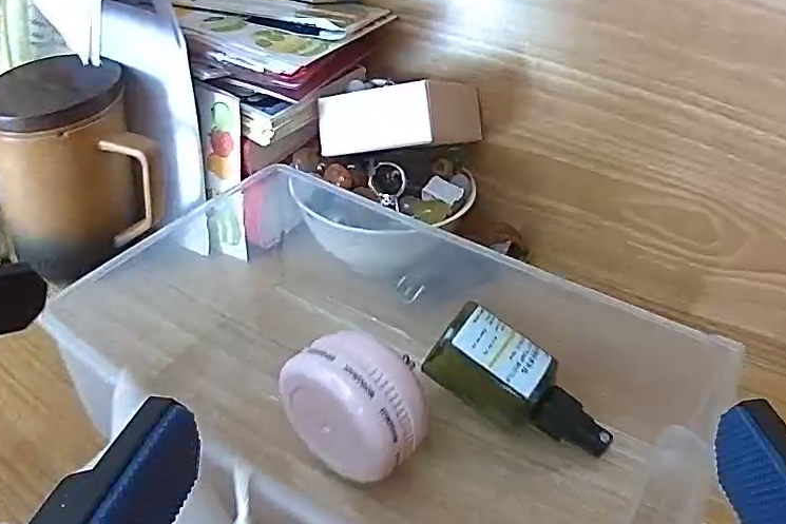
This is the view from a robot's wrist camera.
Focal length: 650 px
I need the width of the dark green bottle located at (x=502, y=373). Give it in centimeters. 3.7
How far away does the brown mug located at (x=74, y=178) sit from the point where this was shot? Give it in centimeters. 31.1
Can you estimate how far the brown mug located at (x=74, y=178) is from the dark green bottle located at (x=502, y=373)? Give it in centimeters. 24.7
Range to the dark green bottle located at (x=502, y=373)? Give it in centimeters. 27.9
